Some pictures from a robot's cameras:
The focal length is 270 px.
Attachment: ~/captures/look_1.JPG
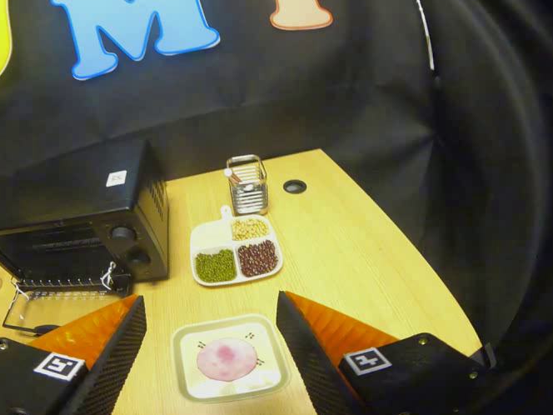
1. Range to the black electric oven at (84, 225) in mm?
297 mm
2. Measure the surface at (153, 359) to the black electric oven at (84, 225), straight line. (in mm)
251 mm
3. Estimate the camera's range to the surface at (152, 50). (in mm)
413 mm
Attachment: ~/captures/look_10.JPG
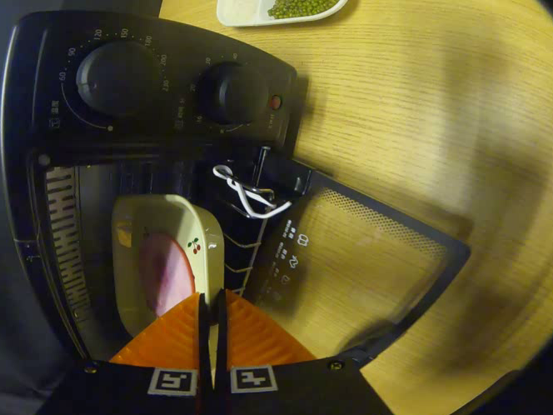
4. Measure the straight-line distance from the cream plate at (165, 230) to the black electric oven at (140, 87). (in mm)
105 mm
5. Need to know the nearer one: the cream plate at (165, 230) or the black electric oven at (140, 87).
The black electric oven
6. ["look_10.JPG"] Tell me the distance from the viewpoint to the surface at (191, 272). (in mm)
147 mm
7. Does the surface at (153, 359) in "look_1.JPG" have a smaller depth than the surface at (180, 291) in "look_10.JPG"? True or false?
False
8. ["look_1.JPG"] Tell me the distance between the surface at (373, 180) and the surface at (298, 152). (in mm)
299 mm
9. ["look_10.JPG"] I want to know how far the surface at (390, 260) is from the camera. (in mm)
143 mm
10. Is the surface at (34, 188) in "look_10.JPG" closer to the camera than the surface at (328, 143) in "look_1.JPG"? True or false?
True
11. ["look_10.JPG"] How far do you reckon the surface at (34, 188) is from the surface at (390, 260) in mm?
188 mm
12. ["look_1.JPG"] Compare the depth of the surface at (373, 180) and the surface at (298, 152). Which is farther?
The surface at (373, 180)
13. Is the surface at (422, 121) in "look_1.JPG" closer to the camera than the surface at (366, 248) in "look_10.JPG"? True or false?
False
